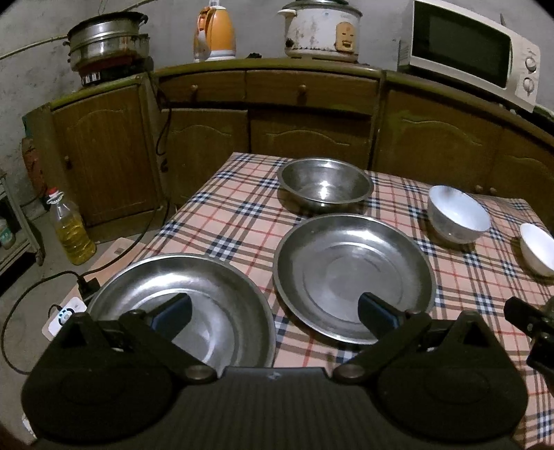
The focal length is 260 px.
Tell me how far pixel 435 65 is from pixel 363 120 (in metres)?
0.292

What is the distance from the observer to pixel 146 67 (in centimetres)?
106.2

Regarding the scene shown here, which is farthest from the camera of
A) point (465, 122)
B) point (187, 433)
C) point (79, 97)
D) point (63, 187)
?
point (63, 187)

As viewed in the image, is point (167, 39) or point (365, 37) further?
point (167, 39)

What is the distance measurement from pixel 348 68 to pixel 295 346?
0.642 meters

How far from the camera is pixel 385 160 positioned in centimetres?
66.4

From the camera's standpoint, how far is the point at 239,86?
25.89 inches

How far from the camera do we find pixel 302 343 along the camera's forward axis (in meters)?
0.255

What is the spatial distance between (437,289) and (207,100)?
79.3 centimetres

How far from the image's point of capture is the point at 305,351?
24.8 cm

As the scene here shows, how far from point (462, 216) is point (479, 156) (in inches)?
13.25

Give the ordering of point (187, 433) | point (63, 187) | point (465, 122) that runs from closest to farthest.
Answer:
point (187, 433), point (465, 122), point (63, 187)

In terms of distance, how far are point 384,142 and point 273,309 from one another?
57.7 cm

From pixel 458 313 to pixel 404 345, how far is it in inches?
11.37

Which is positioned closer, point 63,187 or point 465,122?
point 465,122

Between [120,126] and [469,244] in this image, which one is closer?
[469,244]

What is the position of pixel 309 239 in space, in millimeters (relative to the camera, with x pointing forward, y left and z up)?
(359, -47, -4)

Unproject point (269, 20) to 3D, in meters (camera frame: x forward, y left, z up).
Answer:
(0.862, 0.030, 0.978)

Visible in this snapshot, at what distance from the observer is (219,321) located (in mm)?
267

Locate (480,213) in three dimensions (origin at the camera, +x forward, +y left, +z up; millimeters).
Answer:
(351, -362, 42)

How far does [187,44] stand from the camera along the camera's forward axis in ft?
3.353

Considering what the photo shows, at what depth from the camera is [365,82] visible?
0.541 metres

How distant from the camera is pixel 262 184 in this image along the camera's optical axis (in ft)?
1.638
